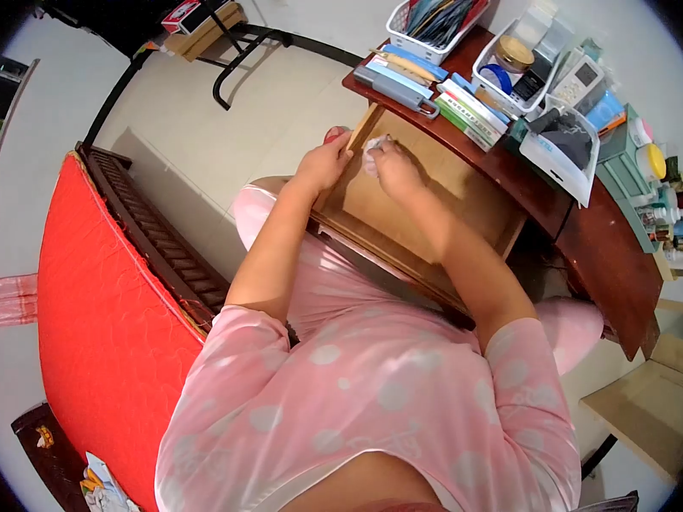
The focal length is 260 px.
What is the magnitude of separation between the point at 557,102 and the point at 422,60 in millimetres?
275

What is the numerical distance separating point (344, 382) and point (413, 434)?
0.274 ft

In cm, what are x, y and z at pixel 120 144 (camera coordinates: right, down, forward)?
(-122.1, -63.2, 95.7)

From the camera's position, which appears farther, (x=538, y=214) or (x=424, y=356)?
(x=538, y=214)

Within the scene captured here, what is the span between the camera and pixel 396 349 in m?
0.265

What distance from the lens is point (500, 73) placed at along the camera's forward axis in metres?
0.295

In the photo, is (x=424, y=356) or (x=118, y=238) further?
(x=118, y=238)

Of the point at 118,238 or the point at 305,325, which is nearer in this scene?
the point at 305,325

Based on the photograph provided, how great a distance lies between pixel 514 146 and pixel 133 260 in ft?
3.025

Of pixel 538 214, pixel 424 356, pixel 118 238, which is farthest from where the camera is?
pixel 118 238

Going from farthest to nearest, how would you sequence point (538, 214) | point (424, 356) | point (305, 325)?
point (305, 325) → point (538, 214) → point (424, 356)

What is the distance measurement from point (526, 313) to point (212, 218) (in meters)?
0.989

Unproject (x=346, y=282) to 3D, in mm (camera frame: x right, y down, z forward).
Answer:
(9, 47, 472)

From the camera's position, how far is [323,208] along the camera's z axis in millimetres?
511

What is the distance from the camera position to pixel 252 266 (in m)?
0.355

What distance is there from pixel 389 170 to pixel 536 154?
25.3 centimetres

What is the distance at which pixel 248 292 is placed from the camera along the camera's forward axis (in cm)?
34.4

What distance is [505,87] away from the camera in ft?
0.999

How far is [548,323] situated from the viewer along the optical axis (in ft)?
1.312

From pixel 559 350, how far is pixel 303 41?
1.398 meters

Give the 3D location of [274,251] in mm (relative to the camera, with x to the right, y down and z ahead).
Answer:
(-94, -6, 360)

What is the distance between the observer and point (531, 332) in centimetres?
23.6

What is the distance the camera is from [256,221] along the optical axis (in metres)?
0.453
